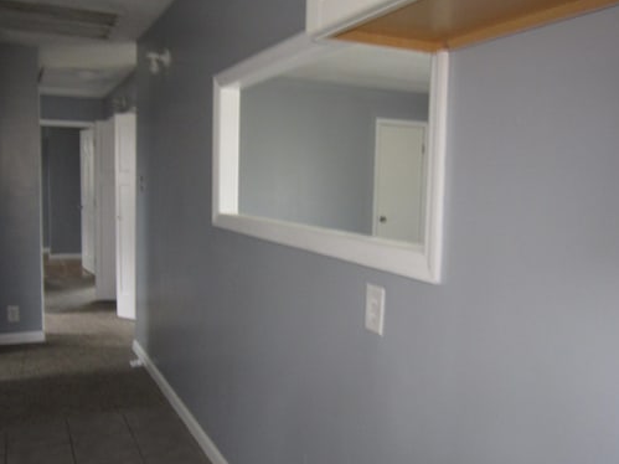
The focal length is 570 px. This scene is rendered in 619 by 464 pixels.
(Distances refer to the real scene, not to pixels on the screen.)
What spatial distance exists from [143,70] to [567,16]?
11.8 feet

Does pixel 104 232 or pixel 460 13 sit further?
pixel 104 232

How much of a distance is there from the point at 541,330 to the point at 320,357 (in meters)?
0.88

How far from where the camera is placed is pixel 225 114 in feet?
8.44

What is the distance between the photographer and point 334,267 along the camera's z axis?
5.67 feet

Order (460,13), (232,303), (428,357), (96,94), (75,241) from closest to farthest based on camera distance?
(460,13), (428,357), (232,303), (96,94), (75,241)

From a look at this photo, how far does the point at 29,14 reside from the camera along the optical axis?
11.8 ft

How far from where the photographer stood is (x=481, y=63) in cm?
119

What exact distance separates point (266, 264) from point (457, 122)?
1.12 metres

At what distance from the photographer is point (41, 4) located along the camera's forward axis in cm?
340

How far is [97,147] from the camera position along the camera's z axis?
6336 mm

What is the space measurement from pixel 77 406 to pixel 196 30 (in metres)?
2.30

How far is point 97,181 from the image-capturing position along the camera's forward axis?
20.7 ft

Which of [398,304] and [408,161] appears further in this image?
[408,161]

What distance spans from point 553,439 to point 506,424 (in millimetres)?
111

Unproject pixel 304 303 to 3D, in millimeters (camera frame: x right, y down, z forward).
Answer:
(-18, 238, 1908)

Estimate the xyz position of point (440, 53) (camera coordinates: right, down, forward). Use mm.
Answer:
(283, -385, 1259)

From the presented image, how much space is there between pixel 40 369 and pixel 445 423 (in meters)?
3.61

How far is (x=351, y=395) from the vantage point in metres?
1.65

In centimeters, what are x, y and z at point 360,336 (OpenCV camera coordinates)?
(14, 29, 160)

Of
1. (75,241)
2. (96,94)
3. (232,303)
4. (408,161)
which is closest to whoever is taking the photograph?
(232,303)

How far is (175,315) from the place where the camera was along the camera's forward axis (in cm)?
338

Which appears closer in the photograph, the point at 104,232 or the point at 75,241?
the point at 104,232
